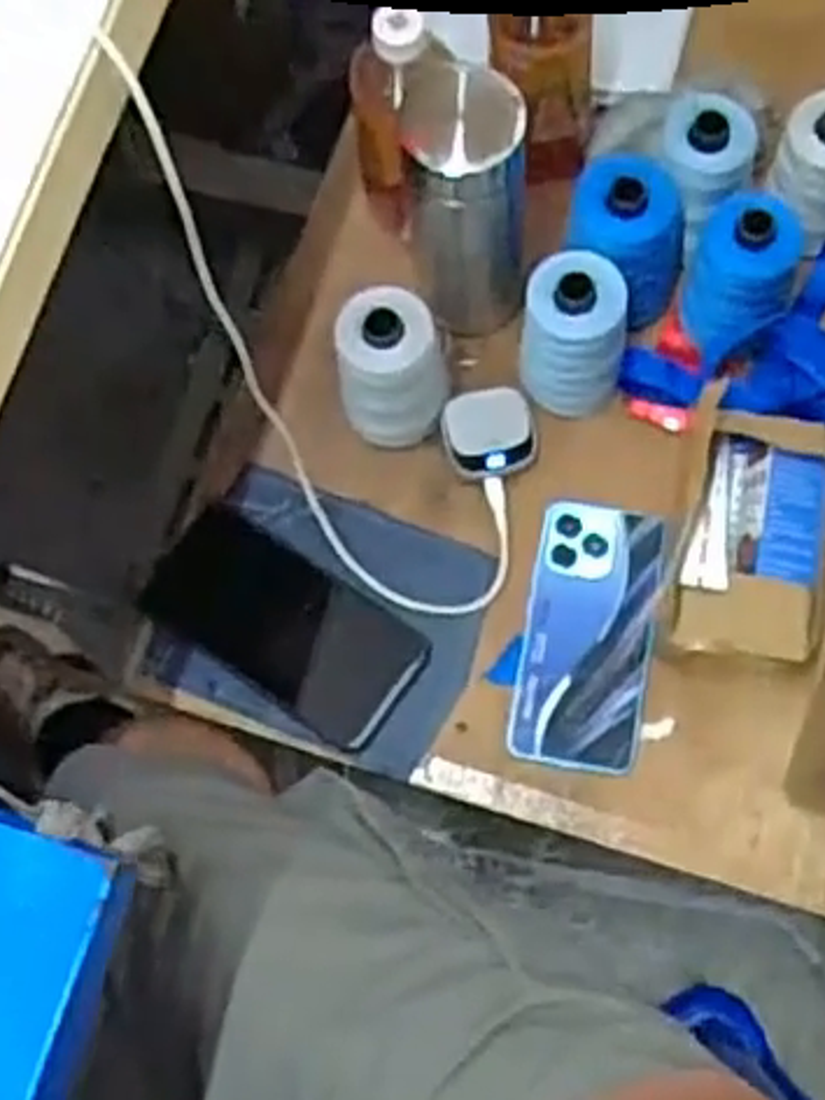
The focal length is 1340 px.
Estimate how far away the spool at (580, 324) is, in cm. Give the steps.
Edge pixels: (585, 250), (566, 418)
Real size parallel to the image plane ≈ 10.4 cm
Apparent size = √((585 - 566)² + (418 - 250)²) = 169 px
Depth = focal length × real size / apparent size = 1340 × 10.4 / 169 = 82.5 cm
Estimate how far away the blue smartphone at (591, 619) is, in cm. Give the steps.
Edge pixels: (610, 507), (566, 768)
Real size parallel to the image plane ≈ 16.4 cm
Apparent size = √((610 - 566)² + (768 - 507)²) = 265 px
Depth = focal length × real size / apparent size = 1340 × 16.4 / 265 = 82.9 cm
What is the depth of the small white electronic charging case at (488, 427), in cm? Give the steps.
Edge pixels: (440, 432), (536, 432)
Real size parallel to the image plane ≈ 6.1 cm
Apparent size = 536 - 440 = 96 px
Depth = focal length × real size / apparent size = 1340 × 6.1 / 96 = 85.1 cm
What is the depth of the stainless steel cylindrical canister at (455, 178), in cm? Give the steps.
Edge pixels: (465, 61), (459, 334)
Real size parallel to the image plane ≈ 16.2 cm
Apparent size = √((465 - 459)² + (334 - 61)²) = 273 px
Depth = focal length × real size / apparent size = 1340 × 16.2 / 273 = 79.5 cm
